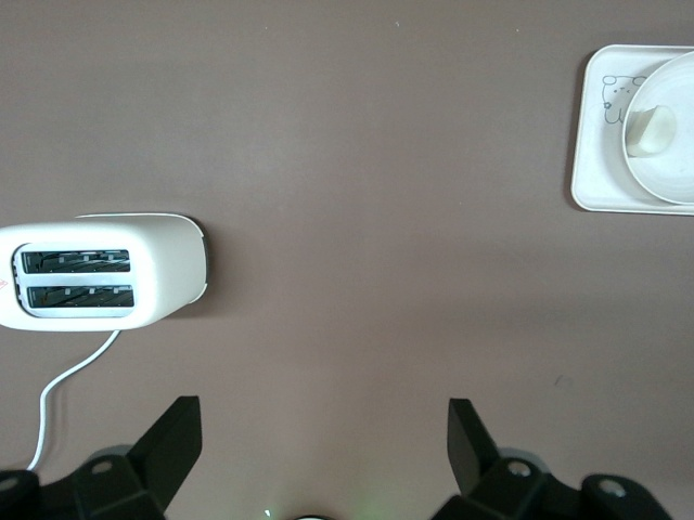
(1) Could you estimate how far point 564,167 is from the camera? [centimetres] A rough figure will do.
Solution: 60 cm
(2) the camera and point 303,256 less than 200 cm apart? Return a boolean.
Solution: true
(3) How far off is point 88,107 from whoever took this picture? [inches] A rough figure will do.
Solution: 24 in
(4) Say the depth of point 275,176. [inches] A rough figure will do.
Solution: 24 in
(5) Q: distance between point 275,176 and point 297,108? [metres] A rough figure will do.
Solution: 0.10 m
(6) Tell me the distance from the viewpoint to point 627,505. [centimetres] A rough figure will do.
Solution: 9 cm
